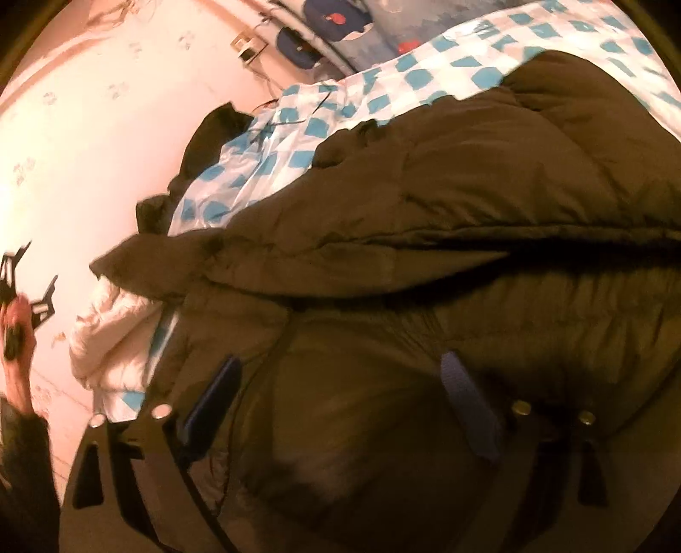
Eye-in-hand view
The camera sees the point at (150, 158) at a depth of 66.4 cm.
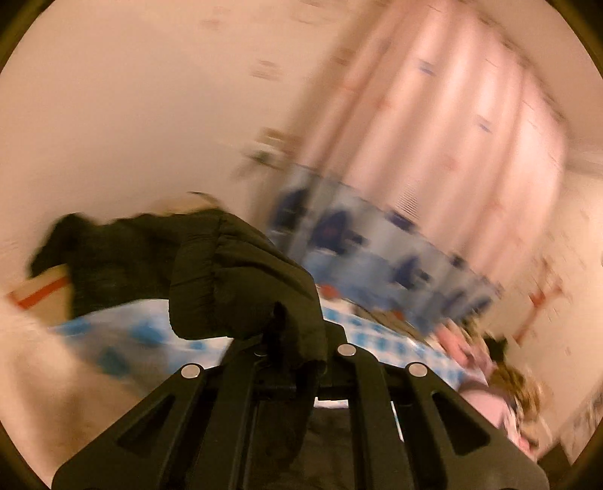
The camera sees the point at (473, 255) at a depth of 110.5 cm.
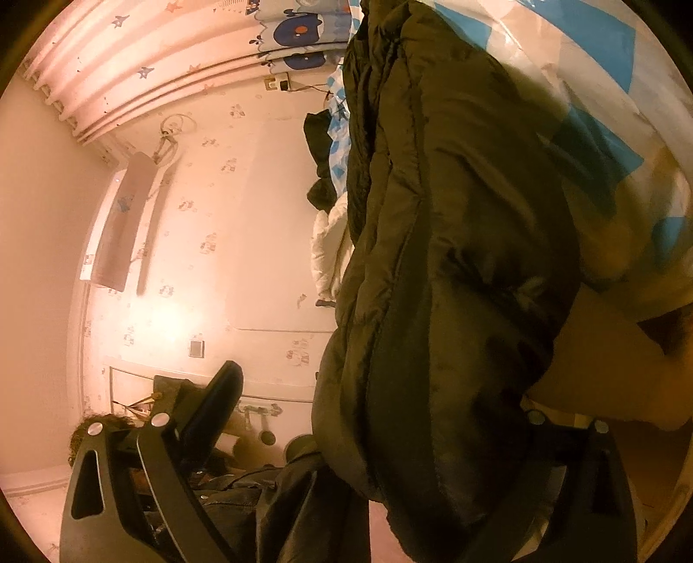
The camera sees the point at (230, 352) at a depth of 109.0 cm.
